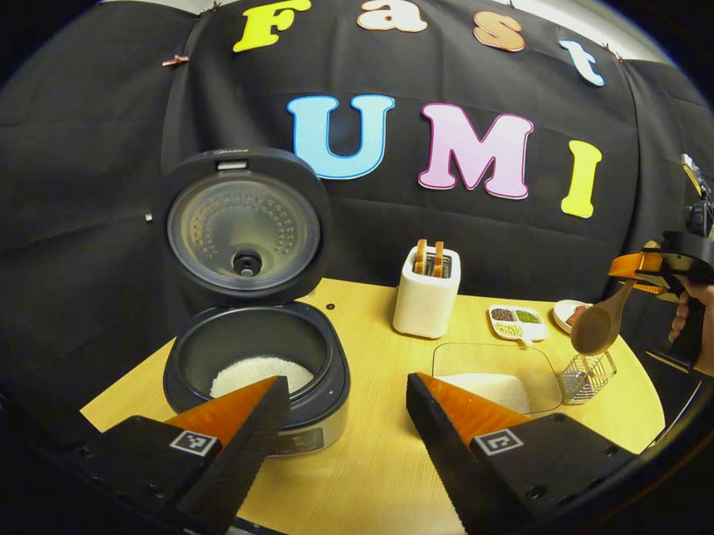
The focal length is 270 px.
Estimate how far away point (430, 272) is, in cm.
55.3
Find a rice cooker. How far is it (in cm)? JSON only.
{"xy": [254, 369], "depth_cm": 37.4}
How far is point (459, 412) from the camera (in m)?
0.090
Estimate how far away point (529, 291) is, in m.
0.783
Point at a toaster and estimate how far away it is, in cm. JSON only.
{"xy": [425, 300], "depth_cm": 51.8}
